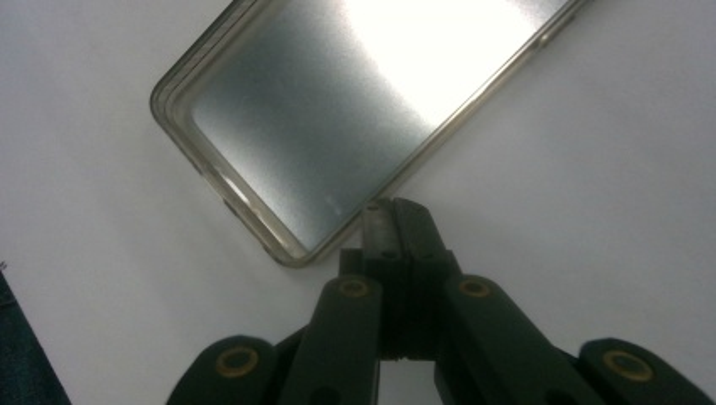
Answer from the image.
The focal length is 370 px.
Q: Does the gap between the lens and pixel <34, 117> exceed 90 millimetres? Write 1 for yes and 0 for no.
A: 1
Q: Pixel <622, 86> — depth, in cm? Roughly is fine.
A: Roughly 11 centimetres.
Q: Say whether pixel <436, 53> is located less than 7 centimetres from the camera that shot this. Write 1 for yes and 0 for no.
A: 0
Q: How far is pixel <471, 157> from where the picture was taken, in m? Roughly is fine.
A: Roughly 0.11 metres.
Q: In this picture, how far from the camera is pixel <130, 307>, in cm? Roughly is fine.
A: Roughly 13 centimetres.
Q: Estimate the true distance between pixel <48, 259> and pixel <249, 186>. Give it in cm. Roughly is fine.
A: Roughly 9 centimetres.
